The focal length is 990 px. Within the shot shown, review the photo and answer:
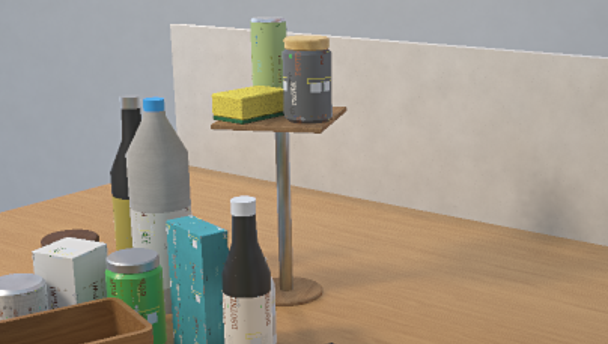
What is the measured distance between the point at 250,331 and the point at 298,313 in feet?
0.81

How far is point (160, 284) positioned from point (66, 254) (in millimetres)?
126

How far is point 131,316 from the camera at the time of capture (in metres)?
1.24

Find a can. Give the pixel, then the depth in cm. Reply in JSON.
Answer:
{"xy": [268, 50], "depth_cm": 147.3}

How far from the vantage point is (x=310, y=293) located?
4.926 ft

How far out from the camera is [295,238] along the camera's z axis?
70.72 inches

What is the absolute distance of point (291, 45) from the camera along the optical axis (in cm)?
136.8

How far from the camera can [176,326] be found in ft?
4.31

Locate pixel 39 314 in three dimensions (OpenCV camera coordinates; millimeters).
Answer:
(-328, 178, 1241)

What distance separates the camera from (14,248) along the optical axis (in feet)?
5.82

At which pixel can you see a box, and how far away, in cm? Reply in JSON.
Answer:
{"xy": [197, 289], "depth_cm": 124.7}

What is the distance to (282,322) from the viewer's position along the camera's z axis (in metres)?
1.42

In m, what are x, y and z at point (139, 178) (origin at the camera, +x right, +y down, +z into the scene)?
(-0.232, 0.009, 1.411)

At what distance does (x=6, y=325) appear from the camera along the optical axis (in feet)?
4.01

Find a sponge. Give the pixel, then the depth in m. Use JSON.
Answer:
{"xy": [247, 104], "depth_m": 1.393}
